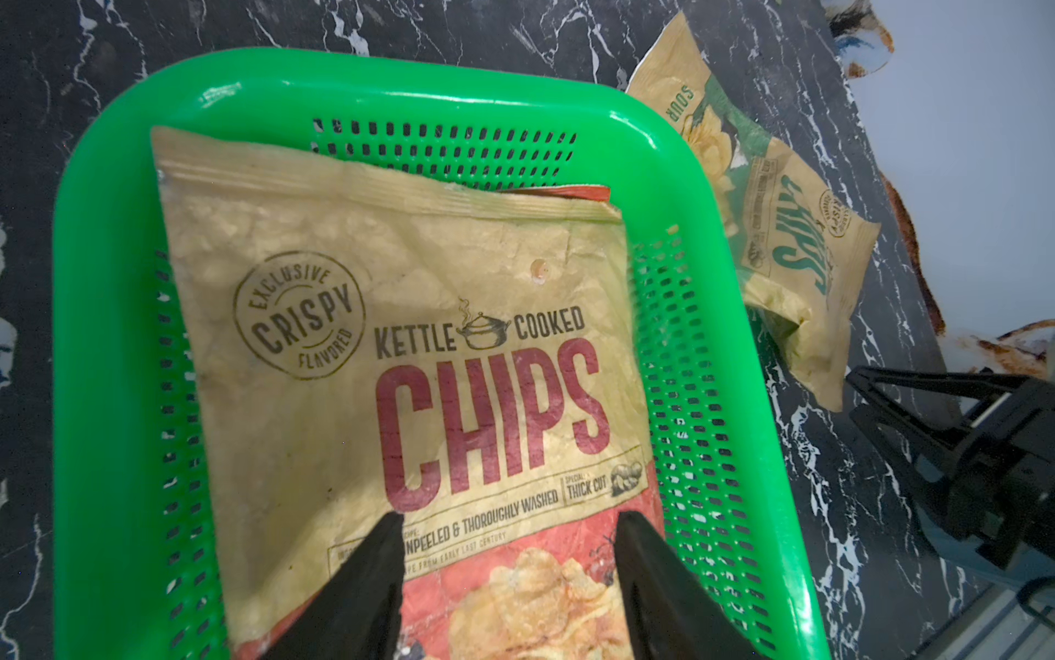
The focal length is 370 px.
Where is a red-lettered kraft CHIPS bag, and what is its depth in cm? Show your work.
Location: (408, 314)
Opposite edges: (202, 417), (635, 362)
Apparent span = √((635 - 202)² + (417 - 362)²) = 436 px
Actual span ≈ 18.7 cm
Distance from the camera = focal length × actual span / apparent span = 370 × 18.7 / 436 = 15.9 cm
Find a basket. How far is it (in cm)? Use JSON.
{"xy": [137, 581], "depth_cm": 10.6}
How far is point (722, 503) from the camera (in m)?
0.198
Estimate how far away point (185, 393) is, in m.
0.130
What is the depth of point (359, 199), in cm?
14.5
